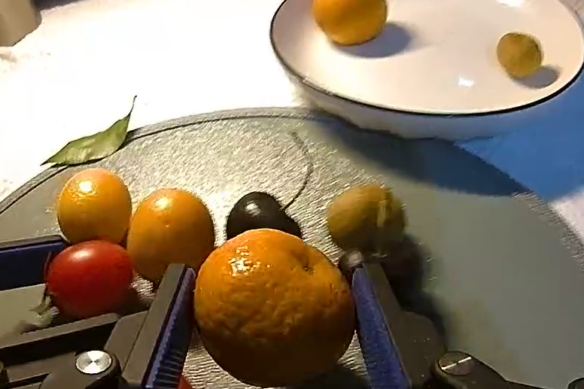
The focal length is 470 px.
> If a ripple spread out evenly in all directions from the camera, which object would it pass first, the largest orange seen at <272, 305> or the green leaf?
The largest orange
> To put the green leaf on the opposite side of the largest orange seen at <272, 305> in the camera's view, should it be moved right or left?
Right
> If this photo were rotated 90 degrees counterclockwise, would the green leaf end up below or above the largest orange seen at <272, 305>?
Below
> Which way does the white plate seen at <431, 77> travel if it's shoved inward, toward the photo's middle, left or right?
Left
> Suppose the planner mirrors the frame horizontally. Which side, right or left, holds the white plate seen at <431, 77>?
Left
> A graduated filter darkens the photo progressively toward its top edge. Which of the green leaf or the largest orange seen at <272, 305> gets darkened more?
The green leaf
